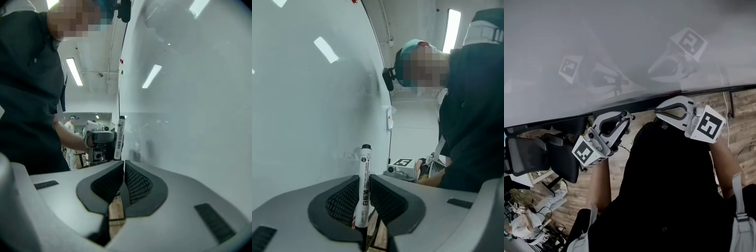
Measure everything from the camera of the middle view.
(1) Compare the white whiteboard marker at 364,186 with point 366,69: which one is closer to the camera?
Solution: The white whiteboard marker at 364,186
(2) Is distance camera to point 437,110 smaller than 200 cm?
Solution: No
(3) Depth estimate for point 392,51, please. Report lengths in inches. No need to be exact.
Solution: Roughly 58 in
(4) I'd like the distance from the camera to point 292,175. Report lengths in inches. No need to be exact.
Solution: Roughly 2 in
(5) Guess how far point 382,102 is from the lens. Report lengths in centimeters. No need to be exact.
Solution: Roughly 48 cm
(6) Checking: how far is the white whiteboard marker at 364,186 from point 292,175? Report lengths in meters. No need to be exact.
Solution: Roughly 0.08 m
